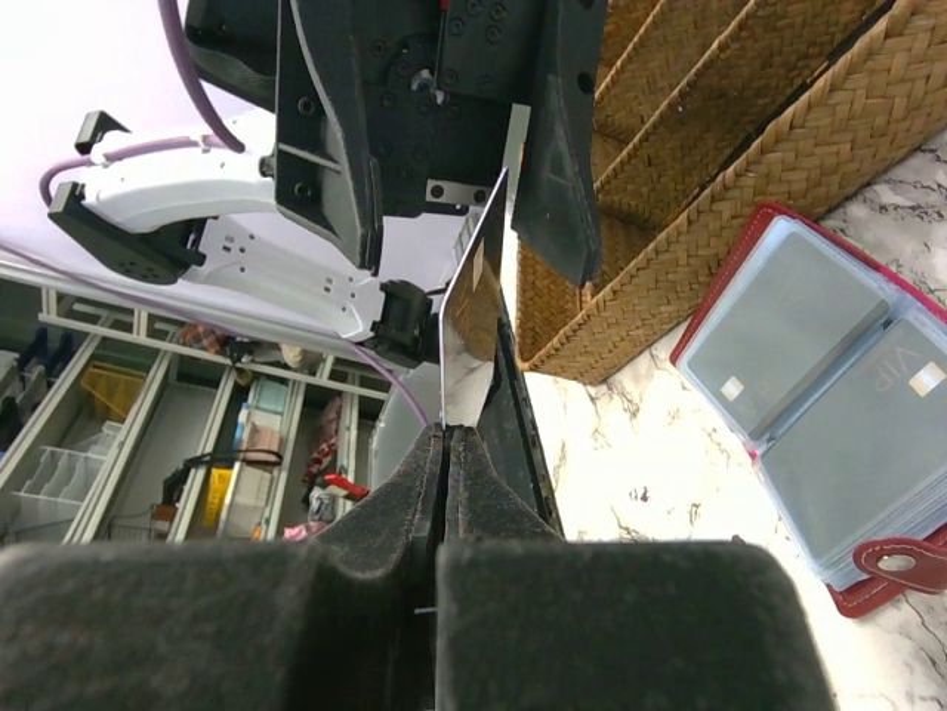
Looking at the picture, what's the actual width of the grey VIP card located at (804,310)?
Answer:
The grey VIP card located at (804,310): about 0.060 meters.
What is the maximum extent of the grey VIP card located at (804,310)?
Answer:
around 0.087 meters
